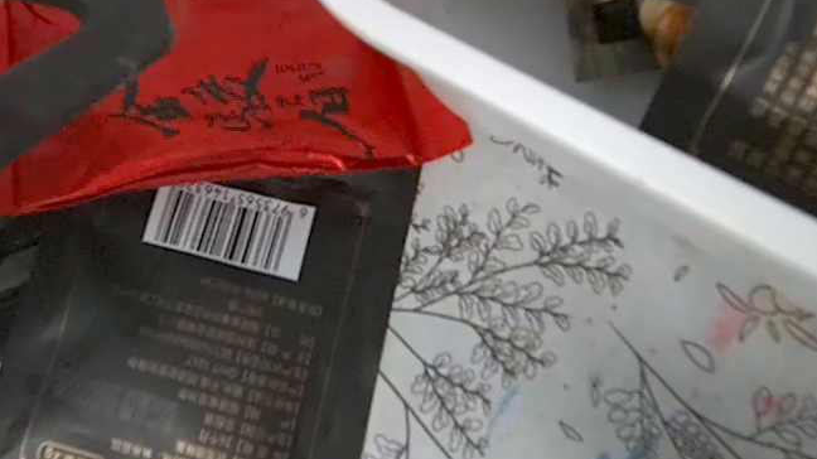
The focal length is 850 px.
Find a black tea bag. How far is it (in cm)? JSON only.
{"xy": [185, 380], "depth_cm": 17.5}
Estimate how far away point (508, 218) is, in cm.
17.8
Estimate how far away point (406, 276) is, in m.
0.181
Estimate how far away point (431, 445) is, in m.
0.168
